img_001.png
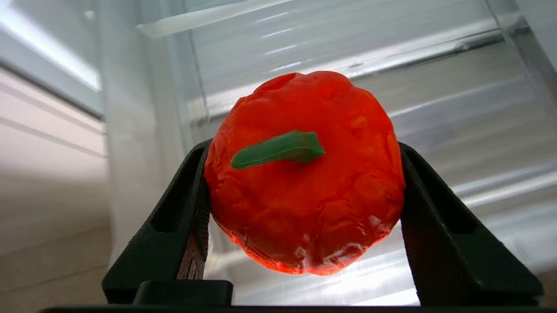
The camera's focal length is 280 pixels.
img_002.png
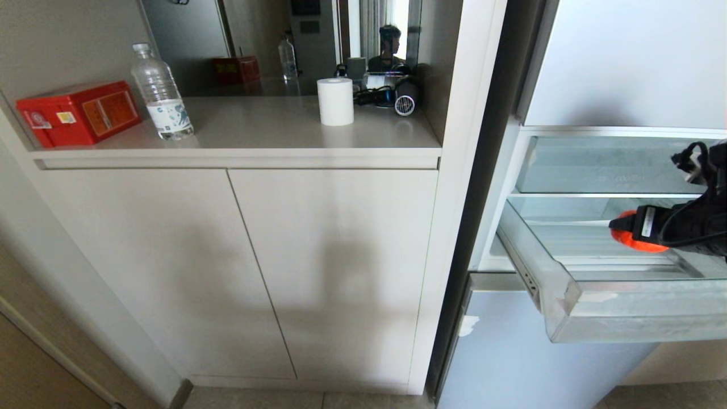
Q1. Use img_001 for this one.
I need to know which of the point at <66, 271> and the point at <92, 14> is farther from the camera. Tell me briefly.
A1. The point at <66, 271> is deeper.

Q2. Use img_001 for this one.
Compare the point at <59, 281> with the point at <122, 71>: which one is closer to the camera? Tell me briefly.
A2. The point at <122, 71>.

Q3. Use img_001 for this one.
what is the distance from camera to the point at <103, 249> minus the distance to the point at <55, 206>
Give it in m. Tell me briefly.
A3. 0.514 m more distance.

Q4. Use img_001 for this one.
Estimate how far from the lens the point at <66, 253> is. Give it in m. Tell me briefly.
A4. Estimated at 1.146 m.

